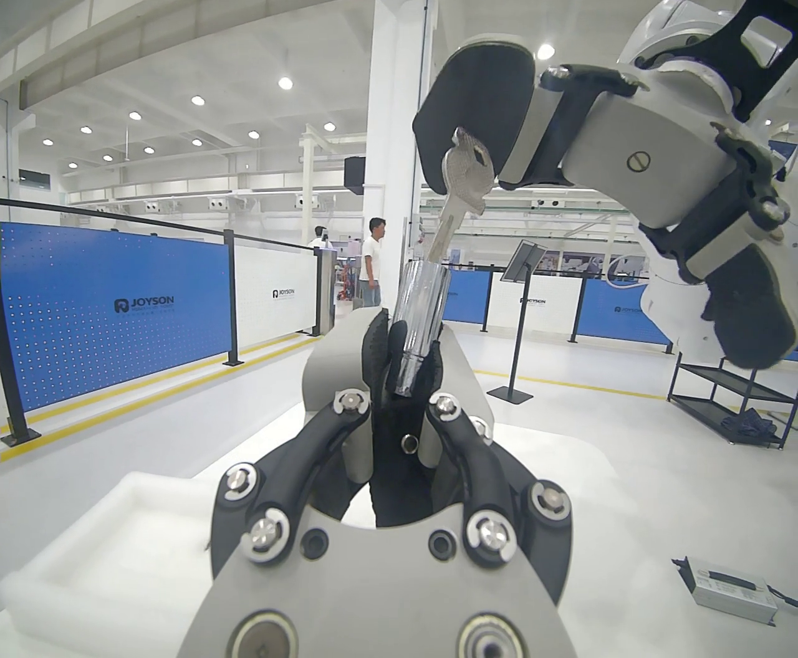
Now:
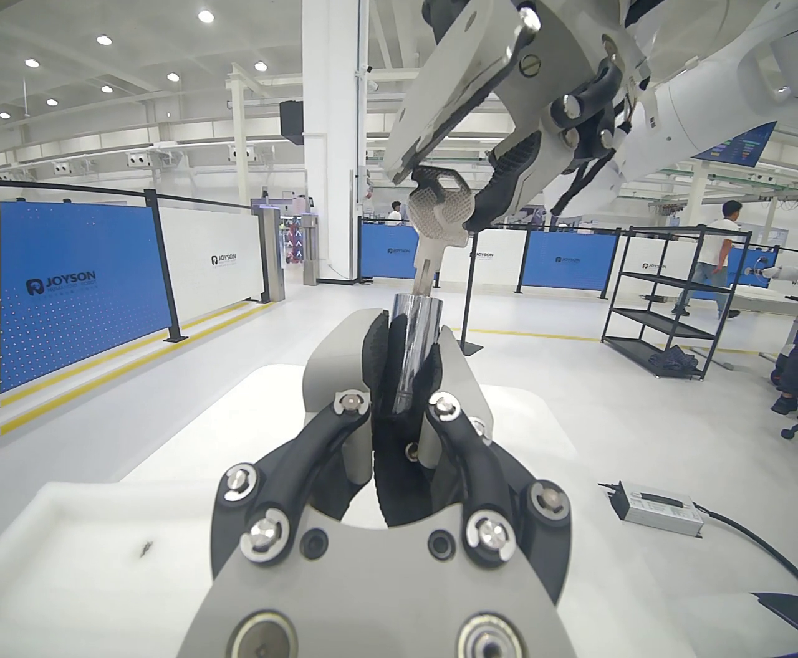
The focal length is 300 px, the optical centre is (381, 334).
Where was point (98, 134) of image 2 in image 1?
[185, 180]
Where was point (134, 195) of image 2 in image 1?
[211, 233]
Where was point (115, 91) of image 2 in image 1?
[203, 144]
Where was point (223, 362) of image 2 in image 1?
[272, 389]
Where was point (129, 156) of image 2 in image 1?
[210, 200]
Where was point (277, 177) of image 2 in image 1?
[336, 222]
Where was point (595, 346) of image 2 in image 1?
[659, 404]
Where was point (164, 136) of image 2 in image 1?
[241, 185]
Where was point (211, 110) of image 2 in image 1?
[284, 164]
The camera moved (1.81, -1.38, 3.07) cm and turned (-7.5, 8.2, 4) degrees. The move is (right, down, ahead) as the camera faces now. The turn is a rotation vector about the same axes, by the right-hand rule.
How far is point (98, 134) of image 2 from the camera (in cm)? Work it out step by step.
In image 1: (185, 180)
Lens distortion: too large to triangulate
Depth ≈ 457.7 cm
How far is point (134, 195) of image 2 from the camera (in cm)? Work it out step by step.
In image 1: (211, 233)
Lens distortion: too large to triangulate
Depth ≈ 206.5 cm
